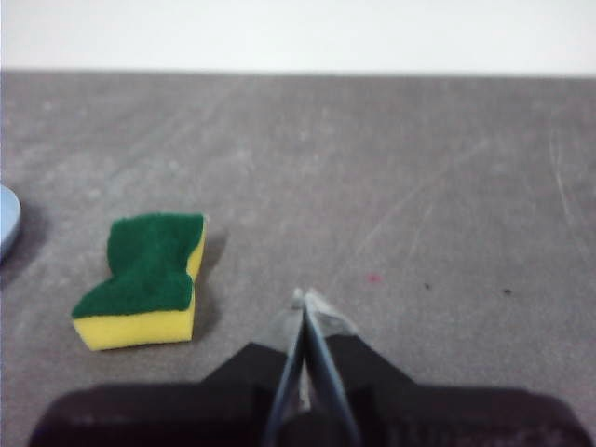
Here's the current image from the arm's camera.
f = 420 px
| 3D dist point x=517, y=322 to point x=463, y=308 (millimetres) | 32 |
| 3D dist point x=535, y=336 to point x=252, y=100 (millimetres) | 505 |
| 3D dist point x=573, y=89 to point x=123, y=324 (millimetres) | 681 |
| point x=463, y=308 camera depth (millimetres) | 278 |
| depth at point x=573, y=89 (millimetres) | 626 |
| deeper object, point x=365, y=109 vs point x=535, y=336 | point x=365, y=109 |
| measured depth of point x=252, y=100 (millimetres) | 635 |
